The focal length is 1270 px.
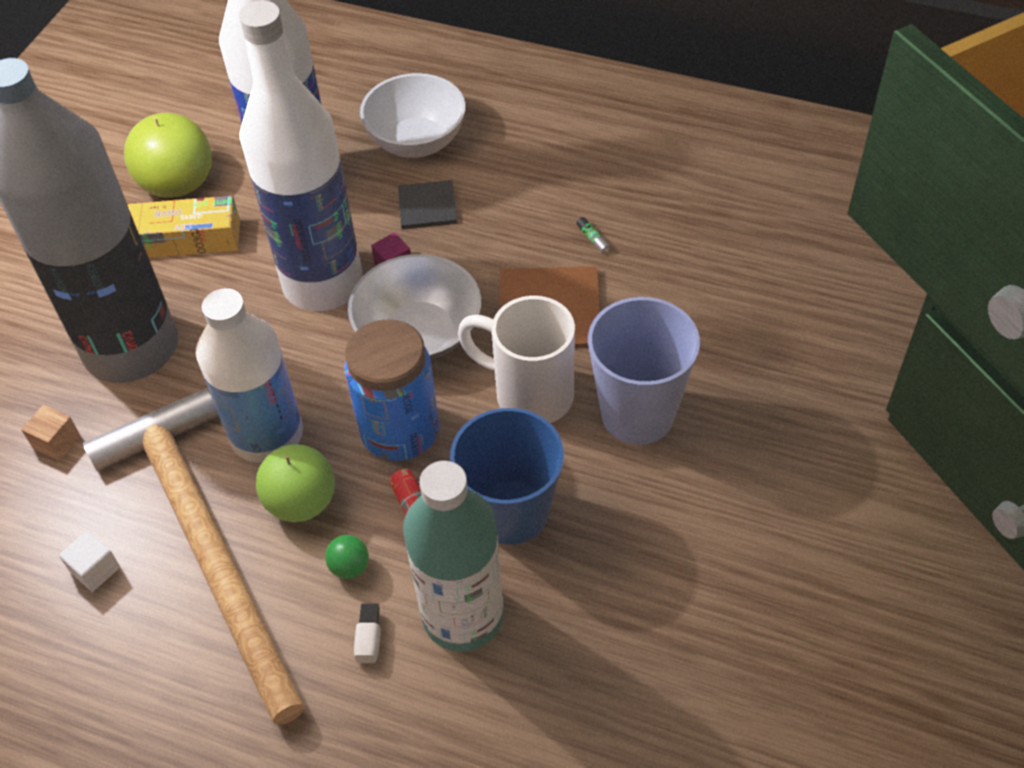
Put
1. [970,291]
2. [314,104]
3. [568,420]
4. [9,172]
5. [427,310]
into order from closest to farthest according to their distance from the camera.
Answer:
[970,291] < [9,172] < [314,104] < [568,420] < [427,310]

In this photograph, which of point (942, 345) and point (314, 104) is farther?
point (314, 104)

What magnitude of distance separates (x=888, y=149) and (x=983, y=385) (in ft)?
0.89

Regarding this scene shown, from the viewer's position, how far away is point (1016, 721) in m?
0.91

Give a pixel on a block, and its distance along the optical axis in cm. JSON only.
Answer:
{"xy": [51, 432], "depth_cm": 105.3}

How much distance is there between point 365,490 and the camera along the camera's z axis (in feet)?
3.42

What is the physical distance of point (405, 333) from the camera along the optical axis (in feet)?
3.26

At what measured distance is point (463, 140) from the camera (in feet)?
4.22

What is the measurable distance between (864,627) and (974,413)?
18.0 cm

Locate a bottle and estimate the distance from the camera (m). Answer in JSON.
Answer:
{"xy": [247, 378], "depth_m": 0.971}

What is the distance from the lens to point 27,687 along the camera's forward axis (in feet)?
3.12

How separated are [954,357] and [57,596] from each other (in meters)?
0.71

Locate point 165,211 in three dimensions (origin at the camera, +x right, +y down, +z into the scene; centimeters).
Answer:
(-32.7, -16.3, 119.4)

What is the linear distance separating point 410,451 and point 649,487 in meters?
0.20

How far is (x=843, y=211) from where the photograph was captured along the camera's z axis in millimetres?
1209

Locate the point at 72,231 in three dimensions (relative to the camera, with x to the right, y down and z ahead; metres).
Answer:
(-0.336, -0.116, 0.966)

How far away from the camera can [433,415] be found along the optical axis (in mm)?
1040

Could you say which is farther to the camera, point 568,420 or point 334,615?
point 568,420

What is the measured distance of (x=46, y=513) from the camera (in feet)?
3.42
